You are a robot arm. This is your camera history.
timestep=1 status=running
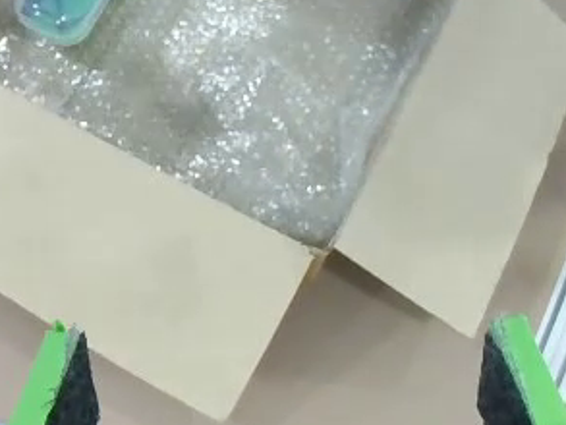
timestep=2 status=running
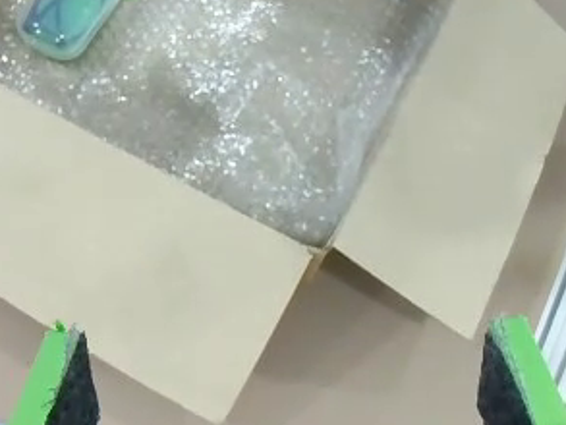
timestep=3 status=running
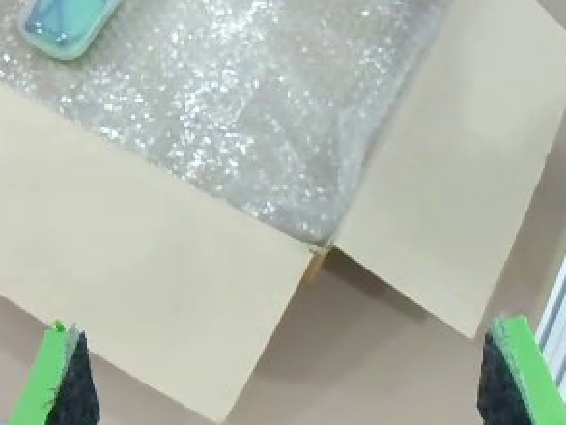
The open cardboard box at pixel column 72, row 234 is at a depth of 16.7 inches.
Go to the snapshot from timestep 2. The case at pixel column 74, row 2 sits 20.2 inches from the camera.
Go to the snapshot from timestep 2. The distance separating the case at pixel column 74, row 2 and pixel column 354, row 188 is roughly 10.4 inches.
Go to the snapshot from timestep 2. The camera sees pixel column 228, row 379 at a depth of 16.6 inches.
